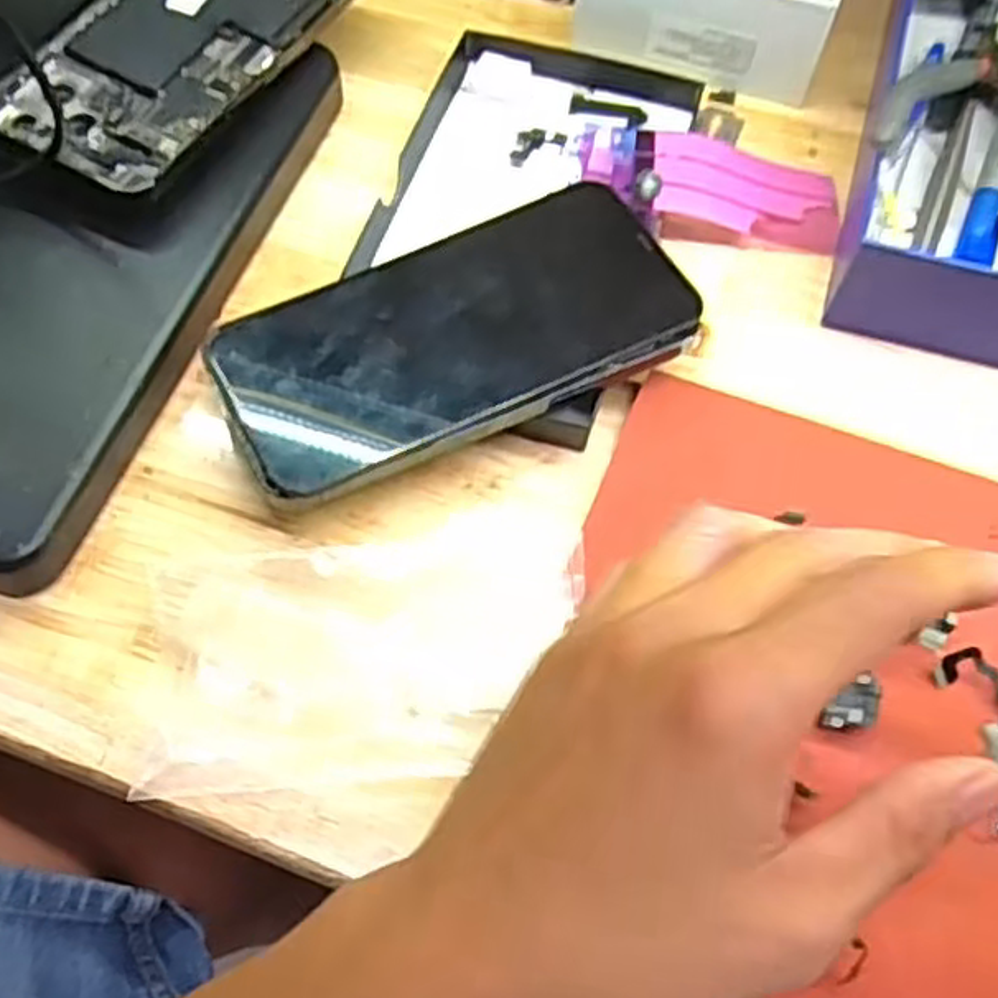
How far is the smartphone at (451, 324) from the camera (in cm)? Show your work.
Opposite edges: (230, 433), (666, 257)
True span across the view: about 15.8 cm
Span in the image = sqrt((666 - 230)^2 + (433 - 257)^2) = 470 px
Focal length: about 1020 px
Distance = focal length * true span / span in the image = 1020 * 15.8 / 470 = 34.3 cm
